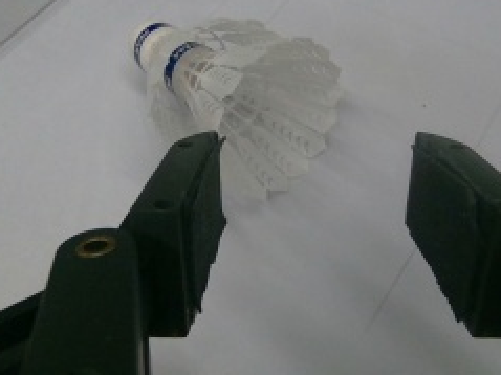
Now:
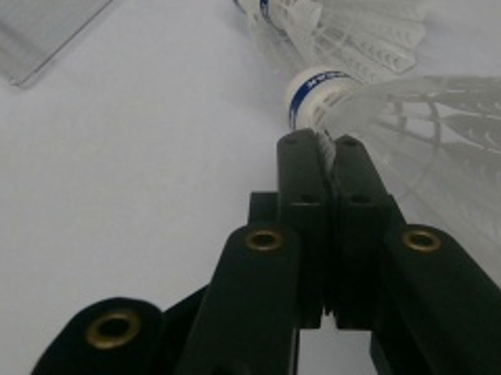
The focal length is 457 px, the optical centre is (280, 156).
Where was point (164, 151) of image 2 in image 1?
[52, 235]
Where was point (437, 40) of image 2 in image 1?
[348, 122]
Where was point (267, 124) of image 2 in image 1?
hidden
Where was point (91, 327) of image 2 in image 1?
on the gripper
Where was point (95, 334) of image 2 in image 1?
on the gripper
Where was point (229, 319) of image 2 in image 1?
on the gripper
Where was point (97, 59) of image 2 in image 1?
out of view
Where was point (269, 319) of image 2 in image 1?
on the gripper
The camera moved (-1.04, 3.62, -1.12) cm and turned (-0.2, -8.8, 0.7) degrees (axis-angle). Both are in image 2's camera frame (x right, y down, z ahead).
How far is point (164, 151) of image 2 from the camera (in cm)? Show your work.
In image 1: (52, 235)
Lens distortion: small
Without the rotation = (52, 235) rotated by (0.2, 8.8, -0.7) degrees = (135, 231)
Parallax in y = 231 - 151 = 80 px
Pixels from centre = 231 - 156 = 75 px
Depth = (focal length * move down - pixels from centre * move ahead) / parallax = (457 * 3.62 - 75 * (-1.12)) / 80 = (1654.34 - (-84)) / 80 = 1738.34 / 80 = 21.7 cm
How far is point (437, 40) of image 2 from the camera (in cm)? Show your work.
In image 1: (348, 122)
Lens distortion: small
Without the rotation = (348, 122) rotated by (0.2, 8.8, -0.7) degrees = (422, 118)
Parallax in y = 118 - 40 = 78 px
Pixels from centre = 118 - 156 = -38 px
Depth = (focal length * move down - pixels from centre * move ahead) / parallax = (457 * 3.62 - (-38) * (-1.12)) / 78 = (1654.34 - 42.56) / 78 = 1611.78 / 78 = 20.7 cm
